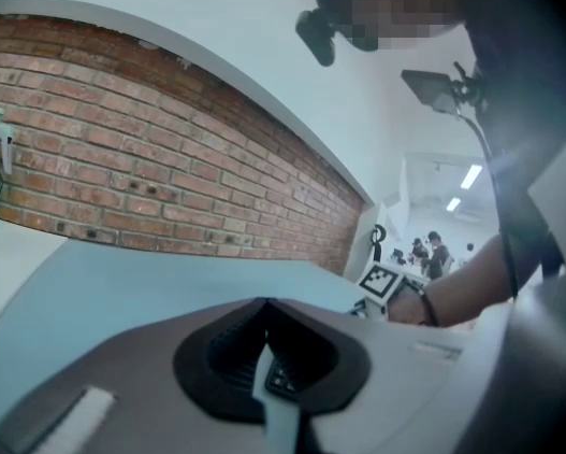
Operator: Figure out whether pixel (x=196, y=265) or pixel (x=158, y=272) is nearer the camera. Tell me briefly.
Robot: Should be pixel (x=158, y=272).
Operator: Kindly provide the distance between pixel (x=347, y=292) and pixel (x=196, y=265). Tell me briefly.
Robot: Roughly 66.6 cm.
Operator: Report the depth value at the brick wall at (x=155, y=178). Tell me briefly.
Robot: Roughly 40.3 cm from the viewpoint.
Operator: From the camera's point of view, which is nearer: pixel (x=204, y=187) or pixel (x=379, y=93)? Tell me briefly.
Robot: Going with pixel (x=204, y=187).
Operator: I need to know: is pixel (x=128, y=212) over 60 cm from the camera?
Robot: No.
